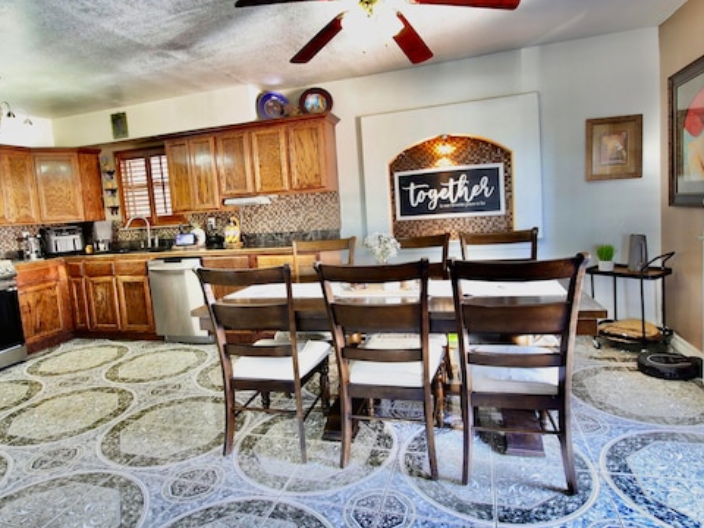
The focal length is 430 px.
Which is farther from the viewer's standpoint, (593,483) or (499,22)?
(499,22)

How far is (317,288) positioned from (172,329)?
2448mm

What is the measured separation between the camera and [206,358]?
3.75 metres

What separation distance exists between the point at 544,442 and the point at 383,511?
0.97 m

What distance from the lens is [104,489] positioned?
6.61ft

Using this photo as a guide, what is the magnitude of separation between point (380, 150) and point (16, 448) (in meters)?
3.55

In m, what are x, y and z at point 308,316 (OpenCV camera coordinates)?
(-0.20, 0.24, 1.99)

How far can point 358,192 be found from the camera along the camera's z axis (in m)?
4.39

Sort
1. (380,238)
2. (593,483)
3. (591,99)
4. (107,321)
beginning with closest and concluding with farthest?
(593,483)
(380,238)
(591,99)
(107,321)

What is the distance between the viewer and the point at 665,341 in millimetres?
3403

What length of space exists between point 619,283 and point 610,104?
154 centimetres

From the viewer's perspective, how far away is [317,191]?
4.29 meters

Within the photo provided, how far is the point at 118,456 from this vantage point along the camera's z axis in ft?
7.46

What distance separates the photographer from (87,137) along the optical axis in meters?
4.89

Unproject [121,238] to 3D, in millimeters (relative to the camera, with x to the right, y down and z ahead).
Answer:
(-2796, -315, 5060)

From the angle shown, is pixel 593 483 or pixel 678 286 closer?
pixel 593 483

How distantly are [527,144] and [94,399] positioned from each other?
4022 mm

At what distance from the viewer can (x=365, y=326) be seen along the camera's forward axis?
72.5 inches

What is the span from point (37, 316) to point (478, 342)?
4.33 meters

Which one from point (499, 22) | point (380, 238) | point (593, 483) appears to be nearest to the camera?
point (593, 483)

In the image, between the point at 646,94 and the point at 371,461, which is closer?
the point at 371,461

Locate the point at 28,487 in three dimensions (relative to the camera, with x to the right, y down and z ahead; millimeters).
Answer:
(-1553, 1069, 2048)

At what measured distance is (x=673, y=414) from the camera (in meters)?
2.45
